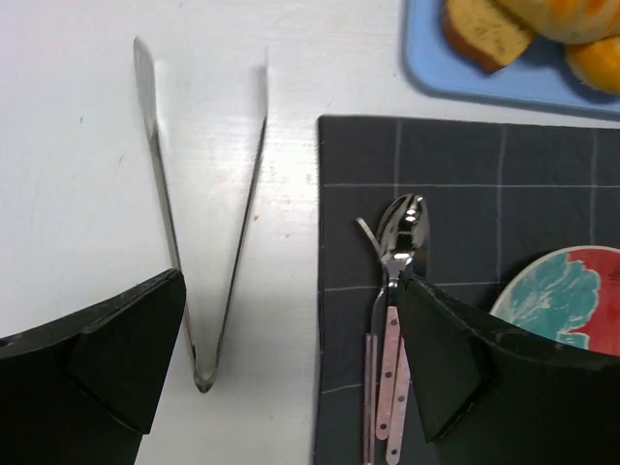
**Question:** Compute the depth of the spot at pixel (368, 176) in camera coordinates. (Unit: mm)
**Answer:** about 324 mm

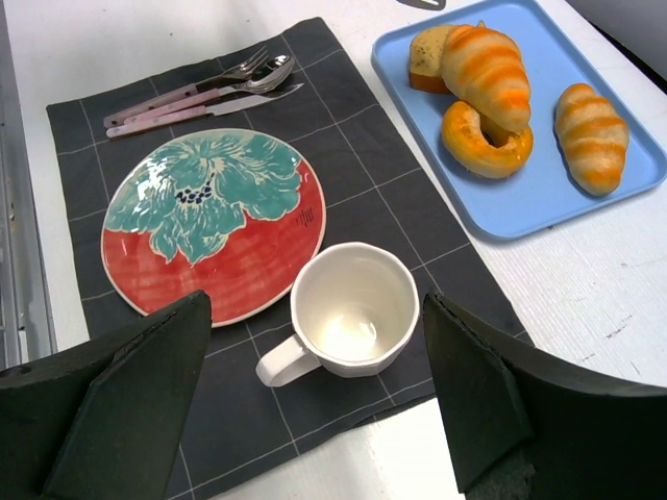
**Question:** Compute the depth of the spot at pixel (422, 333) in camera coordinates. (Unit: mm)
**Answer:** about 356 mm

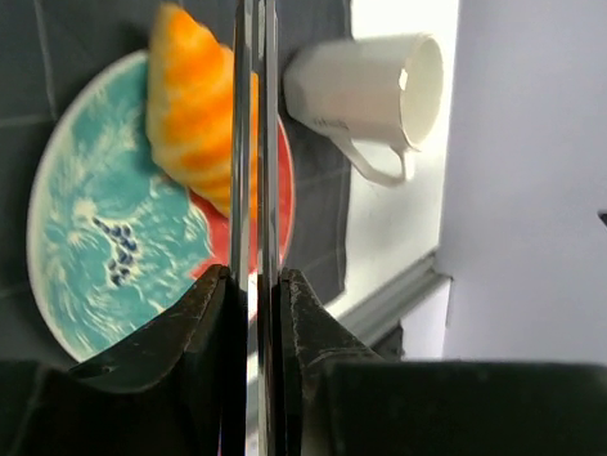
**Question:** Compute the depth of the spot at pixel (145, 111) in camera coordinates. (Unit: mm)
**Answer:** about 293 mm

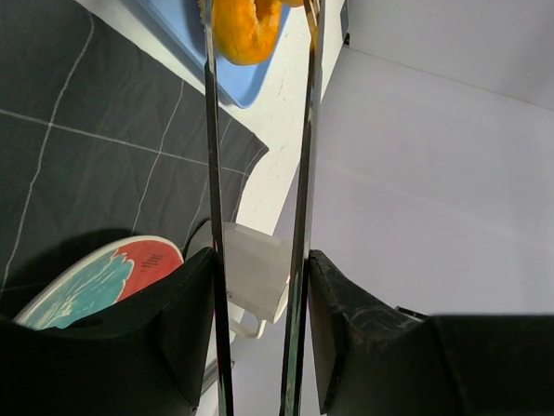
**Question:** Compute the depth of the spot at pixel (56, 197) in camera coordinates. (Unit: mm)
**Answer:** about 193 mm

